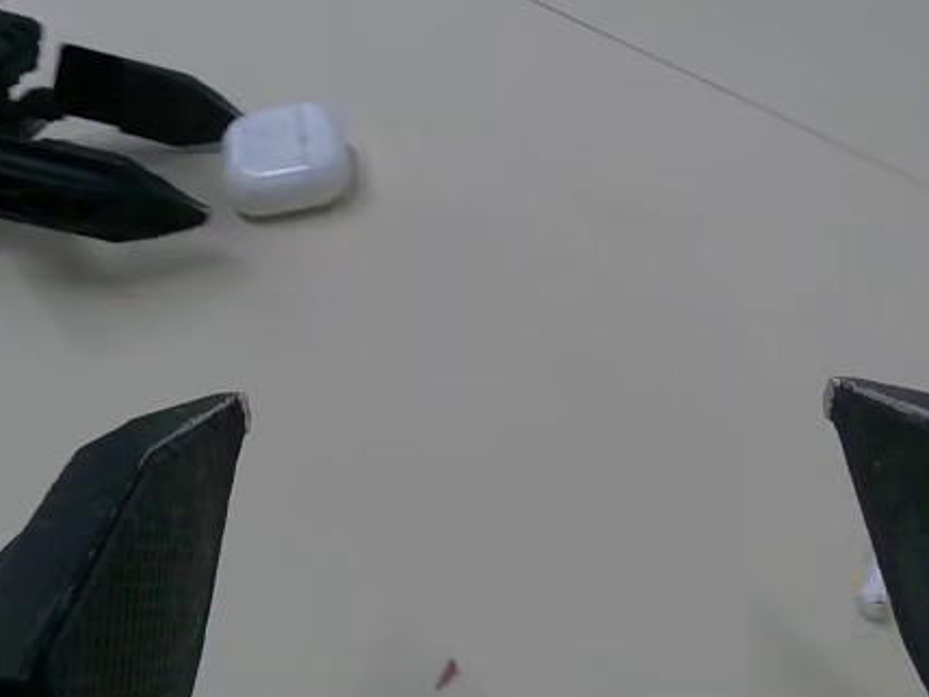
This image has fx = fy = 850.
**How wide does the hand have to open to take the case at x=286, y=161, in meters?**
approx. 0.041 m

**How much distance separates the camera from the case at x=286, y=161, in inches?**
approx. 11.0 in

